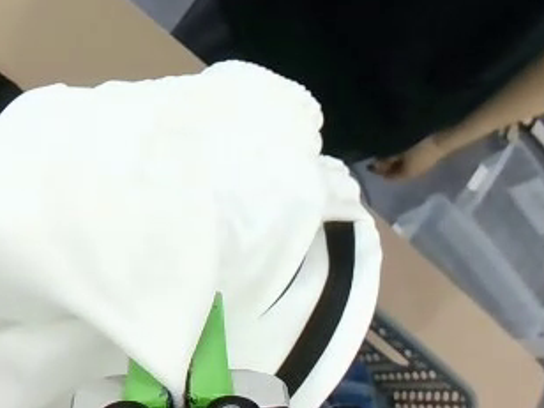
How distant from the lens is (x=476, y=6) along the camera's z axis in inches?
20.95

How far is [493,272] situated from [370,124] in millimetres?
1197

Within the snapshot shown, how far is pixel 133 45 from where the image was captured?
2.045ft

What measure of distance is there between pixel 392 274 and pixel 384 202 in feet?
3.706

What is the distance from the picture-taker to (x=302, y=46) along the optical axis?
28.28 inches

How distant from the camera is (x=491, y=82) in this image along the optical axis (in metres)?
0.593

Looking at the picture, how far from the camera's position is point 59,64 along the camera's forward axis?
23.14 inches

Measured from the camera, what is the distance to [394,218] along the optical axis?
1.803m

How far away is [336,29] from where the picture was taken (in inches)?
26.11

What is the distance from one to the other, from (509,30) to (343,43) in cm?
19.7

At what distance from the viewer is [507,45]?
537 mm

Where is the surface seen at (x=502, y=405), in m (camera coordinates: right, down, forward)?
(0.281, 0.243, 0.721)

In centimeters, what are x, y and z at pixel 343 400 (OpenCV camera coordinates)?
(6.9, 18.4, 58.7)

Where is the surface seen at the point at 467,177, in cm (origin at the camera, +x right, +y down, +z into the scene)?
(61.1, -7.9, 194.9)

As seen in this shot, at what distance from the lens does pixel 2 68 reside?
0.564 metres
